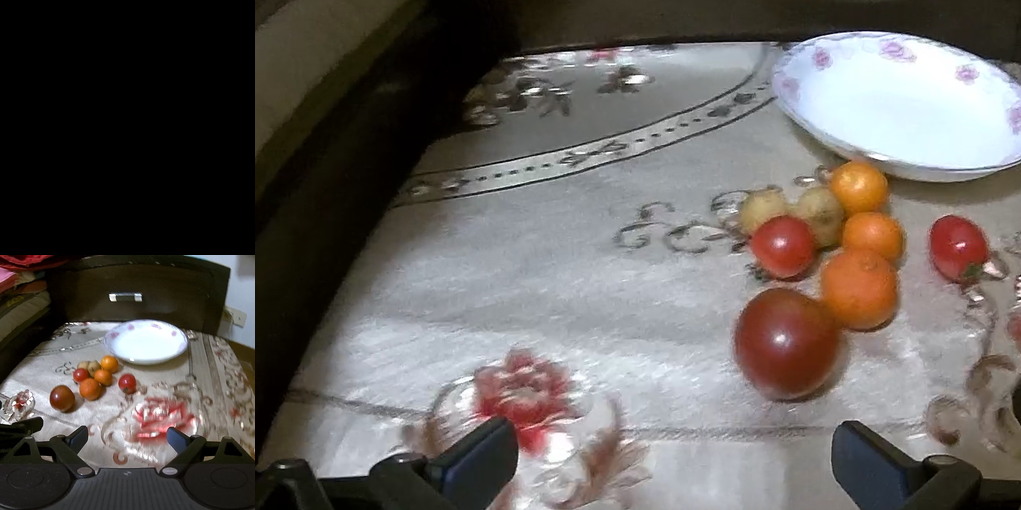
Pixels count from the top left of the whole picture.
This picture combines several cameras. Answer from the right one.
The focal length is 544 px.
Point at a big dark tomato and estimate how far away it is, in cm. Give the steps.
Location: (785, 343)
Endpoints: (736, 320), (834, 370)
Apparent span = √((834 − 736)² + (370 − 320)²) = 110 px
True span ≈ 4.1 cm
Distance = focal length × true span / apparent span = 544 × 4.1 / 110 = 20.3 cm
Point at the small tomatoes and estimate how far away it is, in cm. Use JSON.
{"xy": [958, 245], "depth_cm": 23.3}
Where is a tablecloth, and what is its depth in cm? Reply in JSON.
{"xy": [554, 305], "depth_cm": 25.2}
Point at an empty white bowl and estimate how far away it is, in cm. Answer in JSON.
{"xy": [909, 116], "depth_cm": 33.1}
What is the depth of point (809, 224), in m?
0.25
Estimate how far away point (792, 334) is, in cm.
19.1
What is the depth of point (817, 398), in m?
0.21
